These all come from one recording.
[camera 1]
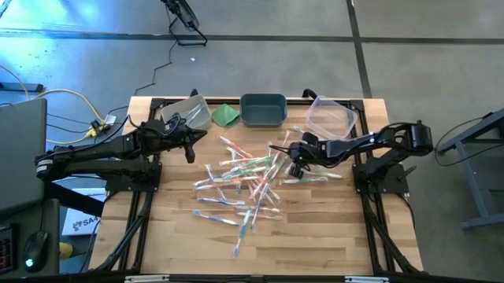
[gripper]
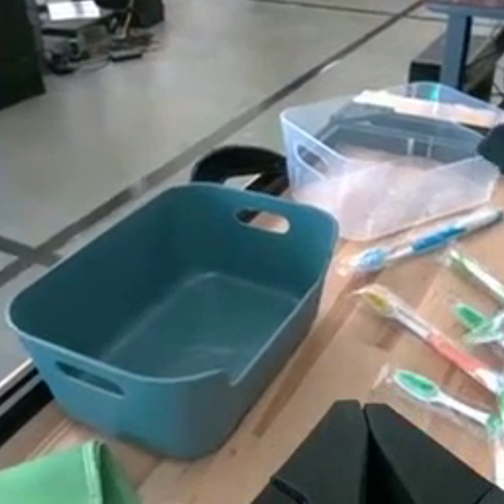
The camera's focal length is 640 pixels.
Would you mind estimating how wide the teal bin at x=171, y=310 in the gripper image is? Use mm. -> 222
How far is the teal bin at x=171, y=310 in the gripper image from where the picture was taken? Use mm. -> 494
